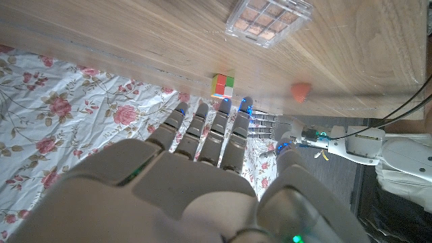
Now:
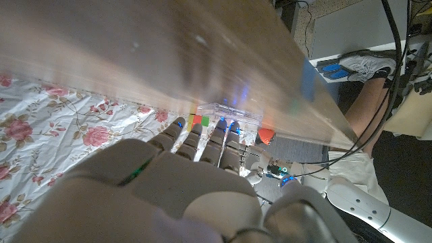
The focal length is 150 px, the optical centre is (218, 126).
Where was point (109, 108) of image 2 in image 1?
[135, 88]
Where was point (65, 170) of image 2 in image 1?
[99, 147]
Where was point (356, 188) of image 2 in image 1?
[425, 145]
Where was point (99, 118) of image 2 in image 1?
[127, 97]
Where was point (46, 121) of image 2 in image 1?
[82, 99]
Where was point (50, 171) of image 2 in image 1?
[87, 146]
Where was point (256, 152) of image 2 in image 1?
[287, 120]
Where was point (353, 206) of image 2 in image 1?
[423, 167]
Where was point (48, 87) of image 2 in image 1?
[82, 67]
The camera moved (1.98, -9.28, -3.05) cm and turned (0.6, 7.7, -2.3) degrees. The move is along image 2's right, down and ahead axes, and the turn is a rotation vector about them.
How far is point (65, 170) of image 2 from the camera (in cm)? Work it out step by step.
Match in image 1: (99, 147)
Lens distortion: small
Without the rotation = (99, 147) rotated by (-0.6, -7.7, 2.3) degrees = (61, 146)
Disparity in y = 146 - 170 = -24 px
Pixels from centre = 146 - 126 = 20 px
Depth = (focal length · move down - pixels from centre · move ahead) / disparity = (150 · (-9.28) - 20 · (-3.05)) / (-24) = (-1392 - (-61)) / (-24) = -1331 / (-24) = 55.5 cm
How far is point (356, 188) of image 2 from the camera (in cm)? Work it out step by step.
Match in image 1: (425, 145)
Lens distortion: small, but non-square pixels can throw off triangulation
Depth by eye ≈ 39.4 cm
